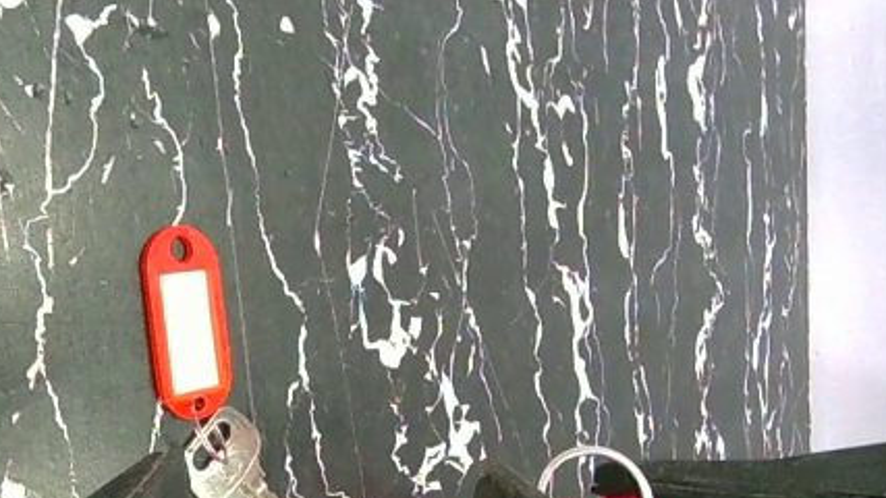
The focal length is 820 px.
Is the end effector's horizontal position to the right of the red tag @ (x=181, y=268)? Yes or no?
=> Yes.
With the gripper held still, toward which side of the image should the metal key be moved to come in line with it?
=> Right.
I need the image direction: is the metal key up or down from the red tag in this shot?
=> Down.
